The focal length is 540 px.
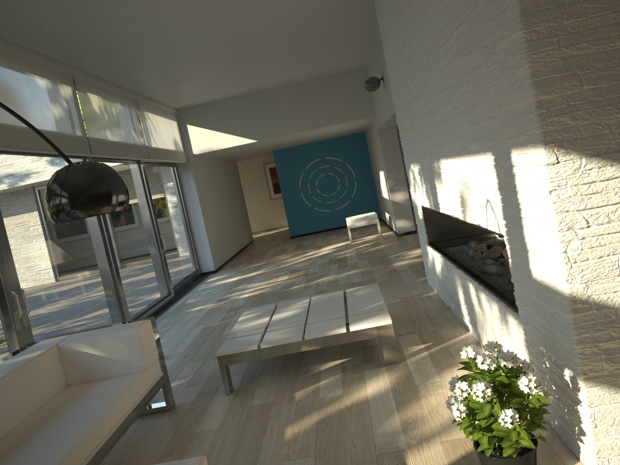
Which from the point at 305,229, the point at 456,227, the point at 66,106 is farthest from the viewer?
the point at 305,229

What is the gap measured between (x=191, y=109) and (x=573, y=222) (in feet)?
28.1

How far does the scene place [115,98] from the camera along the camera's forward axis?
273 inches

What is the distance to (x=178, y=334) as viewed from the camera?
5.77 meters

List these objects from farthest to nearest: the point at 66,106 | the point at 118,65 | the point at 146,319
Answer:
1. the point at 118,65
2. the point at 66,106
3. the point at 146,319

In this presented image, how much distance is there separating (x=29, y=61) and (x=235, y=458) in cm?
417

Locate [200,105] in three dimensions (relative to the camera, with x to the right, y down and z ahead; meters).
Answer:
(-1.97, -2.15, 9.65)

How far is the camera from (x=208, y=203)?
412 inches

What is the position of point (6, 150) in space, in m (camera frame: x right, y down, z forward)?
(-2.47, -0.61, 4.37)

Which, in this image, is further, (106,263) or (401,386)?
(106,263)

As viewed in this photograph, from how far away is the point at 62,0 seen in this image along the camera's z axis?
4.09 m

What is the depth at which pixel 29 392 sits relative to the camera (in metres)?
3.02

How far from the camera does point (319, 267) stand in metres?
8.15

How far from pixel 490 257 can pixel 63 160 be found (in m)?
4.17

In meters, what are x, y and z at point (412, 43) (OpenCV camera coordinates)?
(0.75, -1.34, 3.94)

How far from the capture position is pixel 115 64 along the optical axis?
6063mm

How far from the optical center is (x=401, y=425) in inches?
110

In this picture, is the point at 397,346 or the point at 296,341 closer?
the point at 296,341

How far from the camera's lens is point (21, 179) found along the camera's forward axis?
182 inches

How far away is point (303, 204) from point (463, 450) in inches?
429

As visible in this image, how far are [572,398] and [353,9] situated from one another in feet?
15.9

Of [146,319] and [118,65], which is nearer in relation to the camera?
[146,319]

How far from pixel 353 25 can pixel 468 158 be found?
4.06 meters
